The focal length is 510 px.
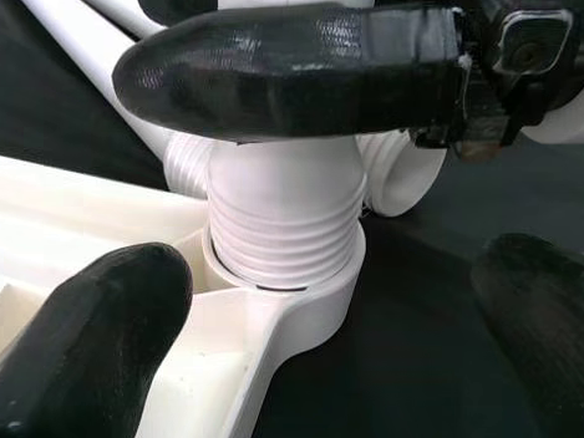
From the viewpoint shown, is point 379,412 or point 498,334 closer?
point 498,334

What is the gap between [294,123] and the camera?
0.085 meters

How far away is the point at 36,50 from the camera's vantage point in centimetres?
28.5

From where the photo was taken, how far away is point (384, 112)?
0.086m

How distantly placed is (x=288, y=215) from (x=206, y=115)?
5.1 centimetres

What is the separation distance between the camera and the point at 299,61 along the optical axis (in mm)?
79

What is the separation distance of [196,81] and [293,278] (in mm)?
74

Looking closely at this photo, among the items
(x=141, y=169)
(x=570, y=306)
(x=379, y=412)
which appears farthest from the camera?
(x=141, y=169)

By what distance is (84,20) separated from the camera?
0.270 metres

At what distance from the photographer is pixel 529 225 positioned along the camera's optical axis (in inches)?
8.66

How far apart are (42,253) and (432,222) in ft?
0.499

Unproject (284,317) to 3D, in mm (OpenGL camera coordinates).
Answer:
(-2, -28, -145)

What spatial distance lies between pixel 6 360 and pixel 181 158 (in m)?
0.138

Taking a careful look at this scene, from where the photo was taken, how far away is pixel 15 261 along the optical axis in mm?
176

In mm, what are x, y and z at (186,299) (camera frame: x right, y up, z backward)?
(-20, -15, -95)

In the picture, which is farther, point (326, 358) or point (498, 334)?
point (326, 358)

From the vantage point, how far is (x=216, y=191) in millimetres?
139

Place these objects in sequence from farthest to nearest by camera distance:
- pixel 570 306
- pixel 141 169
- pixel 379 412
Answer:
pixel 141 169
pixel 379 412
pixel 570 306

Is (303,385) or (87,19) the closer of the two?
(303,385)

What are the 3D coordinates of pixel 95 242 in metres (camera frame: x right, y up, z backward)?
(-0.071, -0.008, -0.183)

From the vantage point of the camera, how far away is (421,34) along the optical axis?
0.265ft

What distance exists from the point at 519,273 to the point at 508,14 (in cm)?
4.1
